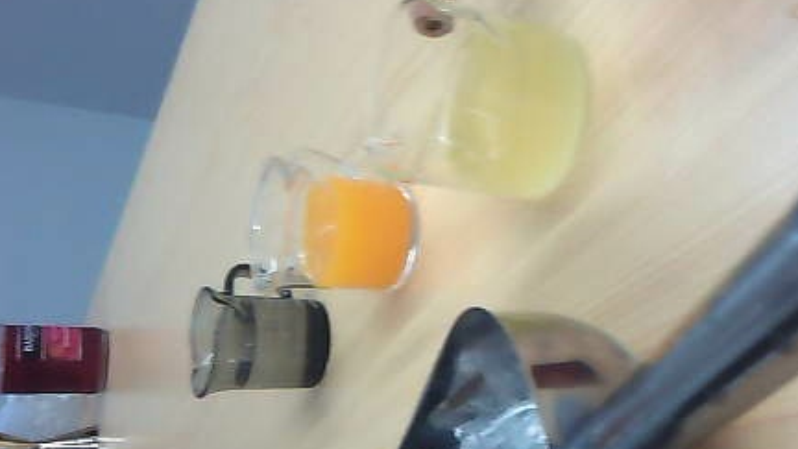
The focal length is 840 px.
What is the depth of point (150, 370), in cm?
88.3
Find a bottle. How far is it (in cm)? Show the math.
Position in the image: (12, 359)
Edges: (1, 326), (1, 392)
Apparent size = 392 - 326 = 66 px
Physical size ≈ 8.5 cm
Depth = focal length · physical size / apparent size = 840 · 8.5 / 66 = 108.2 cm
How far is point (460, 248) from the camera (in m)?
0.345
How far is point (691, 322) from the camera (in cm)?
13.3
